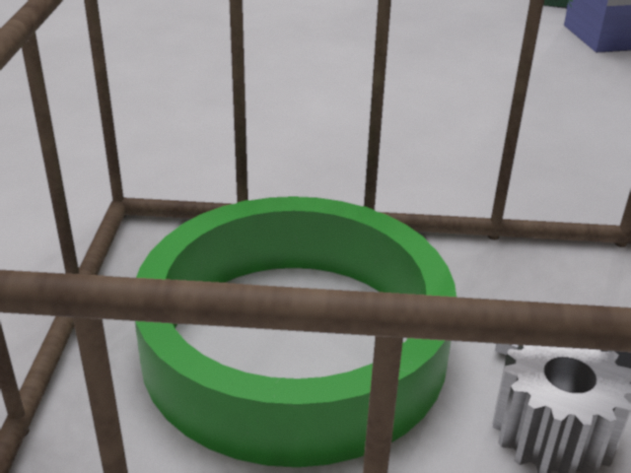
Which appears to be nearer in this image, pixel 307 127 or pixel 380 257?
pixel 380 257

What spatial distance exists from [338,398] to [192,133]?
18.8 cm

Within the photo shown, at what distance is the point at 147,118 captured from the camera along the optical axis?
14.59 inches

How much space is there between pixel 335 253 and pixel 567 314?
0.162 metres

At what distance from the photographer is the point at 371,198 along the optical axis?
294 mm

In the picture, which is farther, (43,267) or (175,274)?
(43,267)

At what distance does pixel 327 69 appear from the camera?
0.418m

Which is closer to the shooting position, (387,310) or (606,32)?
(387,310)

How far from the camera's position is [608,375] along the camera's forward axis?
21.5cm

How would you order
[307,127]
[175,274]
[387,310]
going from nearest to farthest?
[387,310], [175,274], [307,127]

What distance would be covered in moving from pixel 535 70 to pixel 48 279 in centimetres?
35.0

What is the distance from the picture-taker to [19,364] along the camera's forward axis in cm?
24.4

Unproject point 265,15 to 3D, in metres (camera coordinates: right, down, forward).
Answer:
(-0.029, -0.128, 0.477)

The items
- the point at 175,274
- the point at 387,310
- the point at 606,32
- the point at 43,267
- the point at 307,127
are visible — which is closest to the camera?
the point at 387,310

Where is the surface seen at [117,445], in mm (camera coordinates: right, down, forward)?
(-34, 36, 142)

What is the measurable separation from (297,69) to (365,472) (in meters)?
0.303

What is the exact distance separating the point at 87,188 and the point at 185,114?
0.070 m

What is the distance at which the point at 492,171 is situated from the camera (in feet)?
1.116

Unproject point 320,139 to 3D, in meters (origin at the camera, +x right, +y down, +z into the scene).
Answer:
(0.002, -0.042, 0.359)

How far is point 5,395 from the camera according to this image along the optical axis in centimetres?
21.2

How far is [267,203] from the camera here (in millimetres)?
274

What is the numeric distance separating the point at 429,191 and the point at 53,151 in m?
0.152

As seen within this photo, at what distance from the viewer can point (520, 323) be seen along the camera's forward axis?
0.118 meters
